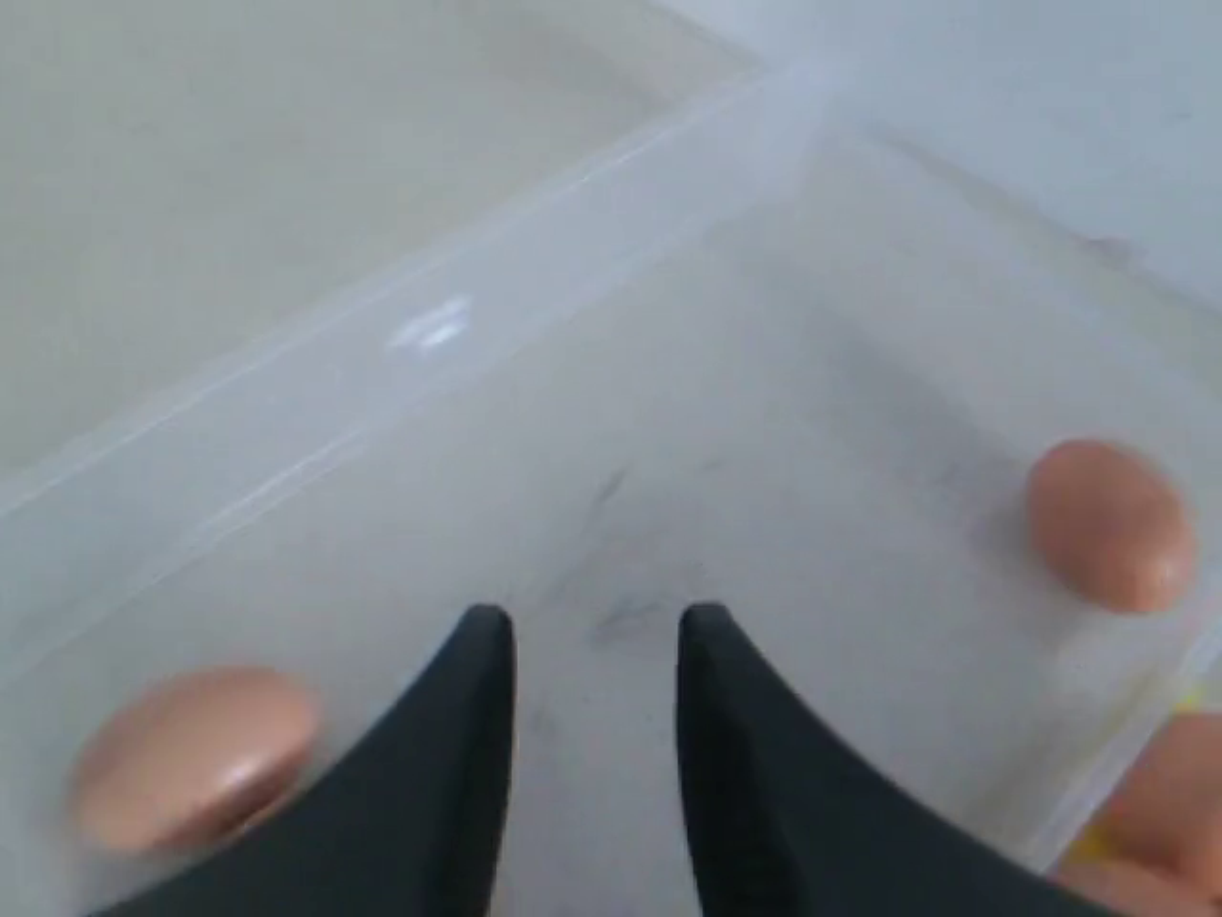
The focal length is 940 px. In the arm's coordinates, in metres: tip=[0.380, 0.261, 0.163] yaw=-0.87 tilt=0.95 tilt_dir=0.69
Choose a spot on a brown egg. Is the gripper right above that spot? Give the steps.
Brown egg: at (193, 763)
Spot straight below the gripper: (581, 878)
Gap right in the picture ≈ -0.097 m
Gap up in the picture ≈ 0.020 m
Picture right, in the arm's axes = (cos(yaw), sin(yaw)) = (cos(-0.87), sin(-0.87)) = (0.645, -0.764)
Picture up, in the arm's axes = (-sin(yaw), cos(yaw)) = (0.764, 0.645)
Move = gap right × picture right + gap up × picture up = -0.097 × (0.645, -0.764) + 0.020 × (0.764, 0.645) = (-0.047, 0.087) m
New position = tip + move = (0.380, 0.261) + (-0.047, 0.087) = (0.333, 0.348) m
Distance to move = √((-0.047)² + 0.087²) = 0.099 m
Lined up (within 0.02 m)? 0.099 ≥ 0.02, so no
